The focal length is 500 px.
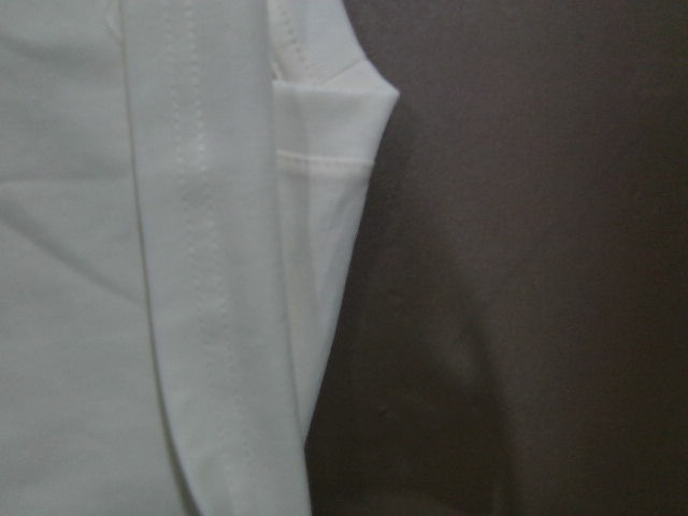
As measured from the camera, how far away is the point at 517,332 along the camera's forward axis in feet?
0.527

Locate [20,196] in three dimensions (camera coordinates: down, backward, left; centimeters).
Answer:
(-1.7, -13.9, 9.1)

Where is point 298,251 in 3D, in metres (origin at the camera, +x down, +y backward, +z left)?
(-0.002, -0.147, 0.014)

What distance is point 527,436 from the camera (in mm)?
161

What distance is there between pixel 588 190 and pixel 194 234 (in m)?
0.126

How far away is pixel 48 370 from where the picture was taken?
14.1cm

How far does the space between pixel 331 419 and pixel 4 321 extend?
98mm

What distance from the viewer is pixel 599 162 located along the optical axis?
0.165m

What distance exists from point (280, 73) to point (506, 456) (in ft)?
0.456

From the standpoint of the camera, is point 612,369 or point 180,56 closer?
point 180,56

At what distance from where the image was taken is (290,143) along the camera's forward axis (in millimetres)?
146

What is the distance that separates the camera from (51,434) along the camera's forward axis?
141 mm

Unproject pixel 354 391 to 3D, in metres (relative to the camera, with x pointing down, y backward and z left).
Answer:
(0.042, -0.154, -0.003)

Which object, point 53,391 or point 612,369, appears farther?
point 612,369

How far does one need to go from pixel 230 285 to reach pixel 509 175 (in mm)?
94

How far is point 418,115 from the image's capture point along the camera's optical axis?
156 mm

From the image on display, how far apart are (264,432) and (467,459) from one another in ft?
0.215

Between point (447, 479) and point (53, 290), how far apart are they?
5.18 inches

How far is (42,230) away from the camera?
140 mm

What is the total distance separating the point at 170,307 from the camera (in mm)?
142

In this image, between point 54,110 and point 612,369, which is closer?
point 54,110
